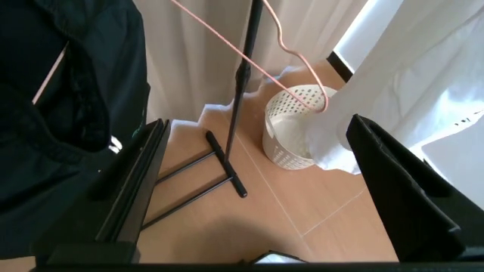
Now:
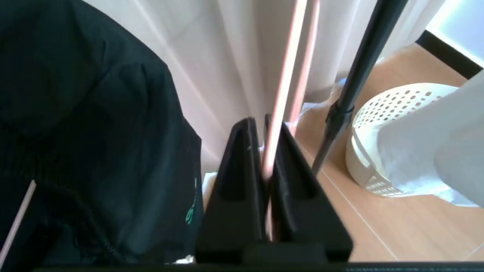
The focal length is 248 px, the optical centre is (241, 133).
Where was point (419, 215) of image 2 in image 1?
[307, 185]
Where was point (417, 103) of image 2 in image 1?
[316, 101]
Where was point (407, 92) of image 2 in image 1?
[309, 90]
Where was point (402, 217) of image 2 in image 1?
[296, 186]
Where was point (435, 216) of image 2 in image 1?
[318, 187]
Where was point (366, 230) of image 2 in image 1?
[269, 194]
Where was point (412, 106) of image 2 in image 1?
[313, 102]
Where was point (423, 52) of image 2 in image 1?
[330, 67]
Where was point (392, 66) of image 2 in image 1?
[307, 73]
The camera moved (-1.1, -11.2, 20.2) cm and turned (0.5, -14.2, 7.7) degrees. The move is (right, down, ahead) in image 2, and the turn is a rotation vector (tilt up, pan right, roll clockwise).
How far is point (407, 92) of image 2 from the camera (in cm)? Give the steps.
Match in image 1: (309, 90)
Lens distortion: small
Corrected for the turn = (309, 90) rotated by (-0.5, 14.2, -7.7) degrees = (374, 74)
Shift in x = 374 - 407 = -33 px
Pixels from centre = 374 - 241 = 133 px
Depth = (focal length * move right - pixels from centre * move ahead) / shift = (248 * (-1.1) - 133 * 20.2) / (-33) = (-272.8 - 2686.6) / (-33) = -2959.4 / (-33) = 89.7 cm
